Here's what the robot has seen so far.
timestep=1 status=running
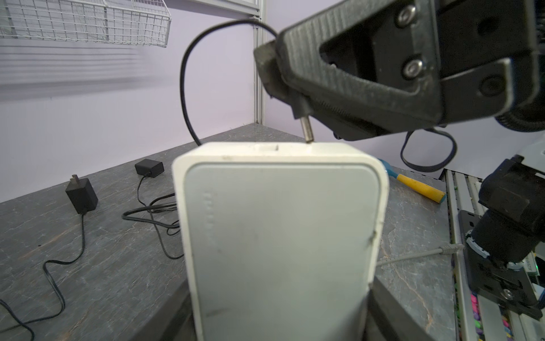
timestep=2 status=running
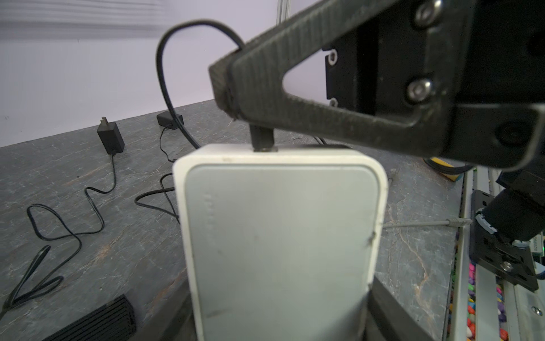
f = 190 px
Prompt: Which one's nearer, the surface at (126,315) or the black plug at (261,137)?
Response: The black plug at (261,137)

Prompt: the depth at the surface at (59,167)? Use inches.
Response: Around 13.6 in

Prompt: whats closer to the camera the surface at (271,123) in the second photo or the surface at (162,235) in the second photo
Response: The surface at (271,123) in the second photo

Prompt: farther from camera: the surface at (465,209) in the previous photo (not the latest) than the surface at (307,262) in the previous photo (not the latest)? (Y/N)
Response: Y

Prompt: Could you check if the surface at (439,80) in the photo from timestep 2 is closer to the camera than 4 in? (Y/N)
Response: Y

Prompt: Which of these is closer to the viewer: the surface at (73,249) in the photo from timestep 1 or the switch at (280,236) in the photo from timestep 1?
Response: The switch at (280,236) in the photo from timestep 1

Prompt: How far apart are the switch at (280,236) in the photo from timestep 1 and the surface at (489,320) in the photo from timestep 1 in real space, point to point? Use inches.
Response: Around 14.2 in

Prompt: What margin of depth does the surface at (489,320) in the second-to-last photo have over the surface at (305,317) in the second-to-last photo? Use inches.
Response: Around 6.7 in

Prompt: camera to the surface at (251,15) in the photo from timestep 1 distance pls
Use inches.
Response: Around 28.5 in

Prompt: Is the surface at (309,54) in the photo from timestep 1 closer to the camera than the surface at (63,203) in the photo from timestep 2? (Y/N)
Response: Y

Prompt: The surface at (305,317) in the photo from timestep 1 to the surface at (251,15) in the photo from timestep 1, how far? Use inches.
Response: Around 34.8 in

